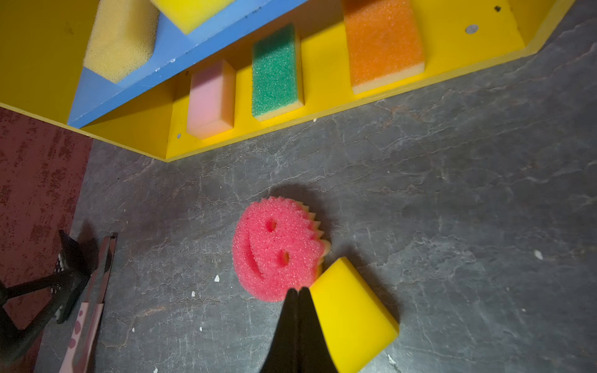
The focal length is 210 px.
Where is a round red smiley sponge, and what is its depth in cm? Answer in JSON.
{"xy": [280, 250], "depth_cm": 21.5}
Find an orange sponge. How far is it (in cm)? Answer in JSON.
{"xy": [386, 57], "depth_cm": 21.3}
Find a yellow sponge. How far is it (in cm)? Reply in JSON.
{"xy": [121, 43], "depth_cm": 18.2}
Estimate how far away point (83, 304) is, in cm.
37.0
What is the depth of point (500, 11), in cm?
19.2
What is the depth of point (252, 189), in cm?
29.4
